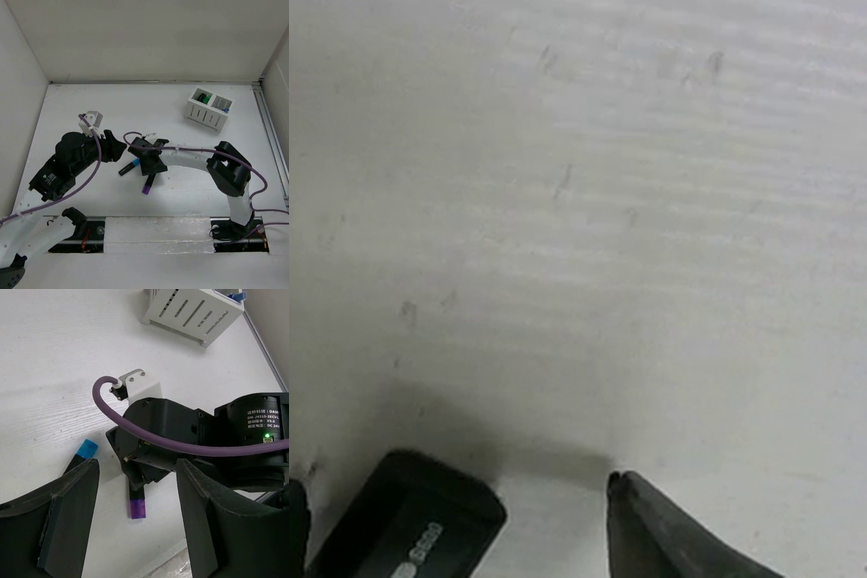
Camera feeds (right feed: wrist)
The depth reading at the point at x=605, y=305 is 0.139 m.
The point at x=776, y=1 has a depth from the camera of 0.125 m.
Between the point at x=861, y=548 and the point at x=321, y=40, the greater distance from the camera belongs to the point at x=861, y=548.
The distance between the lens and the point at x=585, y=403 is 0.146 m.
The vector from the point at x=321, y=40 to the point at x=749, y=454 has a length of 0.098 m.
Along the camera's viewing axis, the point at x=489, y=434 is 0.145 m out.
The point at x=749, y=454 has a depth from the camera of 0.155 m.
